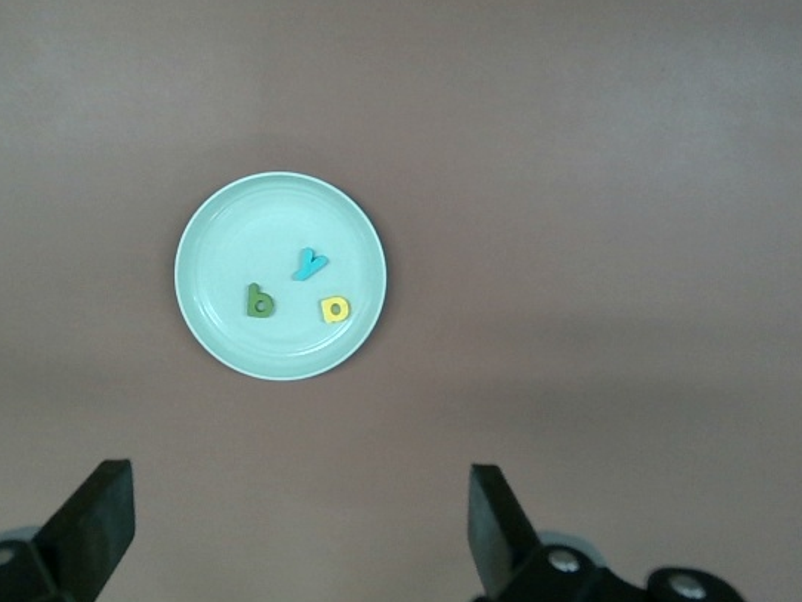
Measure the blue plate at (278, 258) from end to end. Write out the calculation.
Physical span ≈ 19.8 cm
Endpoints: (175, 276), (385, 276)
Apparent span = 385 − 175 = 210 px
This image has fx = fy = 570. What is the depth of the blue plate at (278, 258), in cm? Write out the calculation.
Depth = focal length × physical span / apparent span = 570 × 19.8 / 210 = 53.7 cm
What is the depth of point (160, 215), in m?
0.555
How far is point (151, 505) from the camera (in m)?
0.601
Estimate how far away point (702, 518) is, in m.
0.597
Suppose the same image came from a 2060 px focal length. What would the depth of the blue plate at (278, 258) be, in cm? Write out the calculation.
Depth = focal length × physical span / apparent span = 2060 × 19.8 / 210 = 194.2 cm
